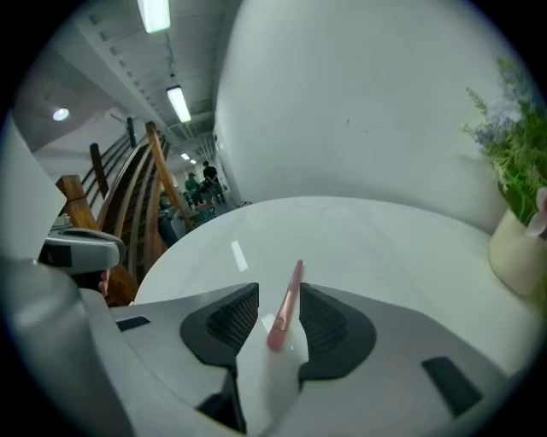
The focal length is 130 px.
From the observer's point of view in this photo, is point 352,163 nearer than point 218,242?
No

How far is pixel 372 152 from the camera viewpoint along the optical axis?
11.03 inches

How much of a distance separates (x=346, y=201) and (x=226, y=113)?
2029 millimetres

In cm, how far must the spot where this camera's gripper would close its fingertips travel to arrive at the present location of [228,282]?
11.3

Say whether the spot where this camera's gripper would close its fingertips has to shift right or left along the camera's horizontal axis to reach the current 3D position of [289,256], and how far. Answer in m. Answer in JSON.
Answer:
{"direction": "right", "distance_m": 0.027}

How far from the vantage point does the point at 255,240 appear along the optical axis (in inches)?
11.01

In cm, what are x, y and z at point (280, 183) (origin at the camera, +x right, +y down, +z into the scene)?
(2.4, -25.5, 85.4)

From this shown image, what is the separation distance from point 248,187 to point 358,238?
175.6 cm

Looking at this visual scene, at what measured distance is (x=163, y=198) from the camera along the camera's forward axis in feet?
6.938

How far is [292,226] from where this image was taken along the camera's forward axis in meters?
0.293

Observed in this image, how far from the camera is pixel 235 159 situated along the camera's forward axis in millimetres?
1859

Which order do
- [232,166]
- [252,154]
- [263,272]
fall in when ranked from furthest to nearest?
[232,166]
[252,154]
[263,272]

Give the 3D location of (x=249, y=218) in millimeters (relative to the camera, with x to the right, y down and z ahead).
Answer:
(-88, -11, 401)

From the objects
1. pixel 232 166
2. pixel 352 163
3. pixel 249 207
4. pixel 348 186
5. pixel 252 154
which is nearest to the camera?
pixel 352 163

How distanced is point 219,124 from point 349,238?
298.8cm

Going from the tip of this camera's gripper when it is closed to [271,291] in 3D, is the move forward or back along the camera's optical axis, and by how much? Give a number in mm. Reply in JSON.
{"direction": "forward", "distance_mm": 52}

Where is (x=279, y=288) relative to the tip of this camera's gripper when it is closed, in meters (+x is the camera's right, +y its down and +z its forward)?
(0.009, 0.035, 0.055)

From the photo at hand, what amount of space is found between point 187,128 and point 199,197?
7.568ft

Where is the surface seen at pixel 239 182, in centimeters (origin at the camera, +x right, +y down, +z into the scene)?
(-67.1, -70.8, 221.8)

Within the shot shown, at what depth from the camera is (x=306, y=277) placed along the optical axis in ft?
0.539

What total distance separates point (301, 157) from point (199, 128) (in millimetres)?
4150

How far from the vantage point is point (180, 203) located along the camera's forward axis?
2275 mm

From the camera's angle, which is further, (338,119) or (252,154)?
(252,154)

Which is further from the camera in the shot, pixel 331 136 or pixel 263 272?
pixel 331 136

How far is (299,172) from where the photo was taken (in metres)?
0.620

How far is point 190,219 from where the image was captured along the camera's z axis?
2.658 metres

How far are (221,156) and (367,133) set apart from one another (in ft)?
11.422
